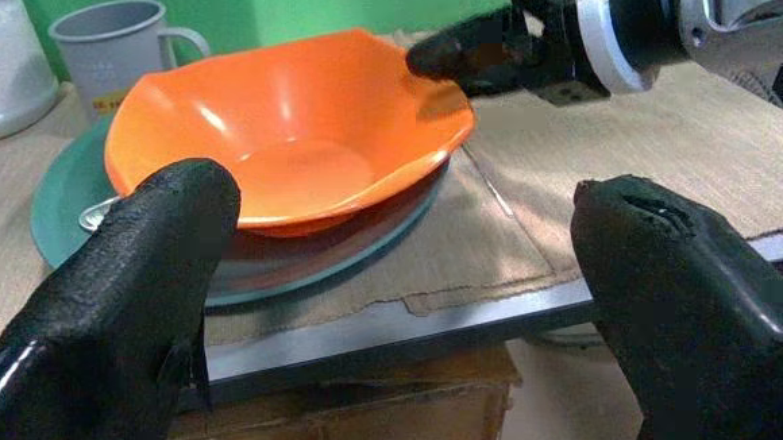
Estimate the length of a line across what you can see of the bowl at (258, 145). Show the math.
Actual span: about 18.1 cm
Edges: (108, 175), (469, 104)
Span in the image = sqrt((469 - 108)^2 + (175 - 104)^2) = 368 px
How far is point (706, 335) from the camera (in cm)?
6.5
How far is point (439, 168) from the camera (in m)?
0.292
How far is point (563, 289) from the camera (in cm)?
26.3
